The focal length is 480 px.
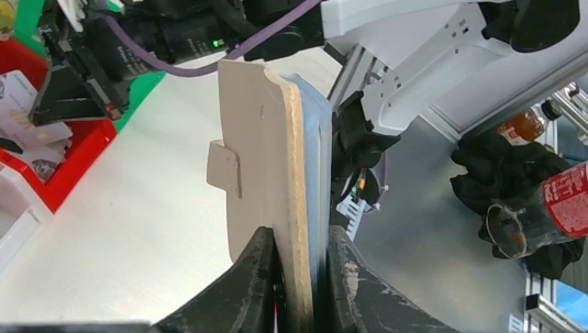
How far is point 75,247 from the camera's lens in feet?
1.650

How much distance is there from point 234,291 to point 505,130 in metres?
0.960

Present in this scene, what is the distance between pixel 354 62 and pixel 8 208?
0.627 meters

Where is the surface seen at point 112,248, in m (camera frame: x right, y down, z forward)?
(-0.198, 0.090, 0.523)

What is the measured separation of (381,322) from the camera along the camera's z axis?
7.6 centimetres

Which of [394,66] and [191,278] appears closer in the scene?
[191,278]

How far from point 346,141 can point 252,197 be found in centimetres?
51.0

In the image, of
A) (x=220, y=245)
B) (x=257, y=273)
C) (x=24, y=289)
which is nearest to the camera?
(x=257, y=273)

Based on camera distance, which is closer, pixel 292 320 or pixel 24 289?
pixel 292 320

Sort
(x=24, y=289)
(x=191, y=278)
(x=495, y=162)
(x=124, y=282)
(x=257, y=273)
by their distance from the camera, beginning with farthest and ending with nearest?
(x=495, y=162), (x=191, y=278), (x=124, y=282), (x=24, y=289), (x=257, y=273)

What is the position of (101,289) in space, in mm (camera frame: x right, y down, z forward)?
(-201, 129, 498)

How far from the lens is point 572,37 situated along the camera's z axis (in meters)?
0.774

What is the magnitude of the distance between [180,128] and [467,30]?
1.225ft

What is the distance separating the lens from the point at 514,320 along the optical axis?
0.817 meters

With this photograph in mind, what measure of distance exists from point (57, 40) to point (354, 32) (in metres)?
0.643

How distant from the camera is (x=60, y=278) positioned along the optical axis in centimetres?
48.4

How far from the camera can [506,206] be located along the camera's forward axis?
85.1 centimetres

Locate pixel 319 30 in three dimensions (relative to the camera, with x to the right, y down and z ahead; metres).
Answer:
(0.022, -0.116, 0.406)

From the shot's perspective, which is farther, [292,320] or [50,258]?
[50,258]

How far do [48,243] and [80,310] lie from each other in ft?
0.252

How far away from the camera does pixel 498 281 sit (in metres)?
0.840

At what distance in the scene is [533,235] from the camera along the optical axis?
2.683 feet

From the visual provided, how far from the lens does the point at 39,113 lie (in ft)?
1.470
